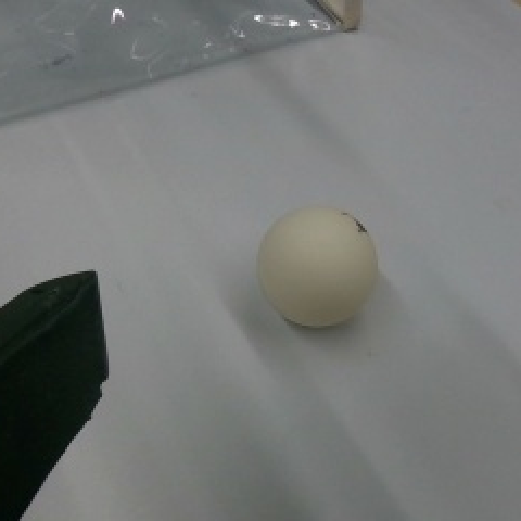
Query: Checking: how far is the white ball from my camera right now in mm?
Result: 141 mm
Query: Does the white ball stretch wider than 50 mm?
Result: nope
